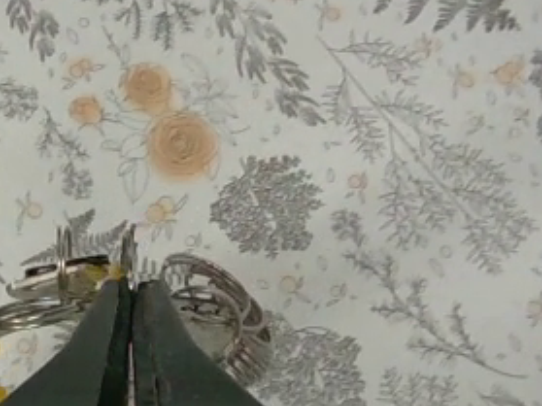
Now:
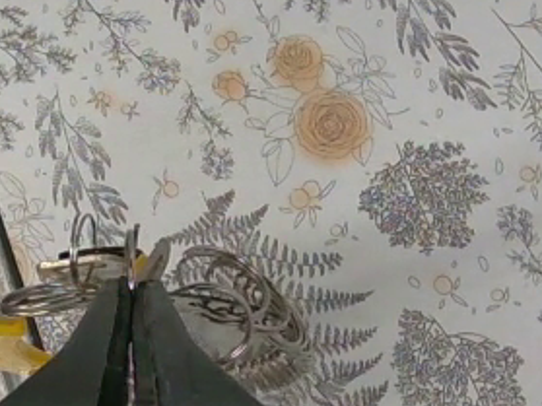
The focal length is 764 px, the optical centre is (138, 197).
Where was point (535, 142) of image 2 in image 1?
[359, 153]
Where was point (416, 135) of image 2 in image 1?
[257, 150]
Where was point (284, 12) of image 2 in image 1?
[133, 41]
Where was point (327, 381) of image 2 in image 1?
hidden
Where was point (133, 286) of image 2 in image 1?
on the gripper
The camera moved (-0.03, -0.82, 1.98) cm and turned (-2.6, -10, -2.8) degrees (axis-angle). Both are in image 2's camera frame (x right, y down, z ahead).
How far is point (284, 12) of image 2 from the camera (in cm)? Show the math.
Same point in image 1: (133, 41)
Lens distortion: small
Without the rotation = (133, 41) rotated by (2.6, 10, 2.8) degrees = (277, 5)
Disparity in x = 277 - 284 = -7 px, too small to triangulate
Depth ~ 42.0 cm
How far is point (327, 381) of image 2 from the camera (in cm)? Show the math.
Same point in image 1: hidden, so can't triangulate
Depth ~ 36.7 cm
